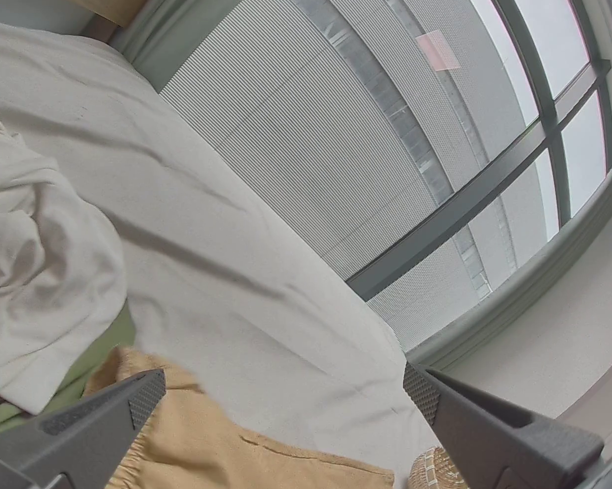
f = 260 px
I'd like the distance from the camera to pixel (466, 245). Roughly is fine.
1361 mm
Is pixel (89, 292) more remote from the camera than pixel (268, 131)? Return a boolean.
false
Is pixel (469, 176) out past 710 mm from the camera? Return a boolean.
true
Which one is deeper in the image, pixel (300, 277) or pixel (87, 325)?
pixel (300, 277)
I want to know how far pixel (187, 85) is from the camera. Roughly is fine.
819 mm
